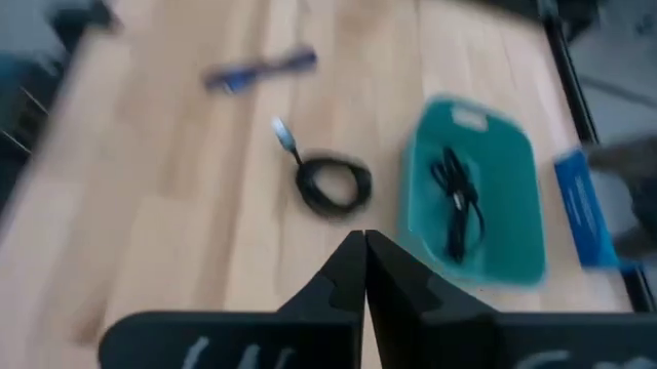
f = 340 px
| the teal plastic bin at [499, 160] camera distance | 42.1cm |
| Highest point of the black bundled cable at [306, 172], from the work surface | 1.7cm |
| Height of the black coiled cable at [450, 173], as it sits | 3.9cm |
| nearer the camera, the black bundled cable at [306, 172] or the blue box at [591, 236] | the black bundled cable |
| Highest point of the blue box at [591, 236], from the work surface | 3.7cm |
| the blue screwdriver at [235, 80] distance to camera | 39.0cm |
